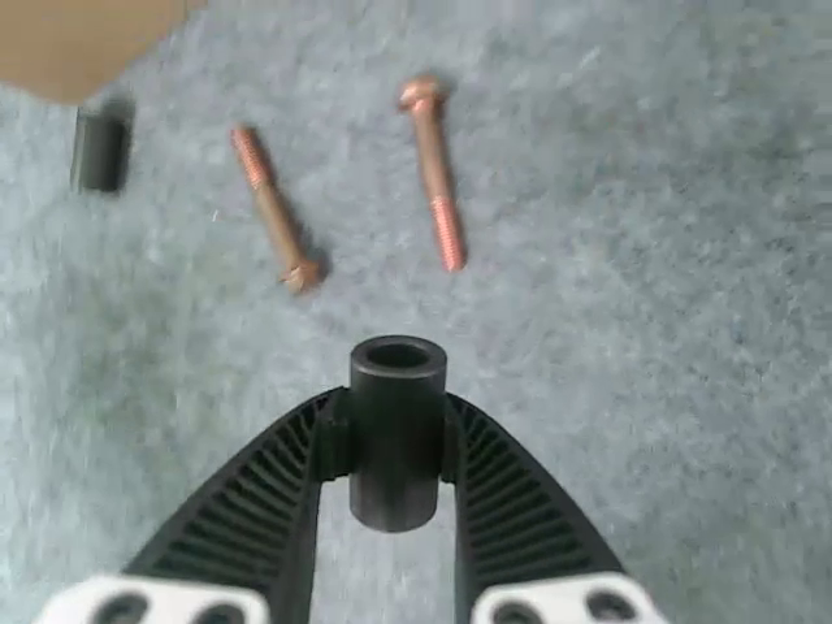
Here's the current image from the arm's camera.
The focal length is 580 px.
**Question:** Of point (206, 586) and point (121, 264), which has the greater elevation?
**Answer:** point (206, 586)

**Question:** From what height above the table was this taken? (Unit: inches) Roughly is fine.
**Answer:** 9

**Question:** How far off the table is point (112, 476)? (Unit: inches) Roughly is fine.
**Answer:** 0

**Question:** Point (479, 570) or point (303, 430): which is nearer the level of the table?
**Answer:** point (303, 430)

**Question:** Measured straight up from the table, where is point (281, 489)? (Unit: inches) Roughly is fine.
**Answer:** 6

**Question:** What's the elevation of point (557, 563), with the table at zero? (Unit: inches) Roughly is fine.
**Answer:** 6

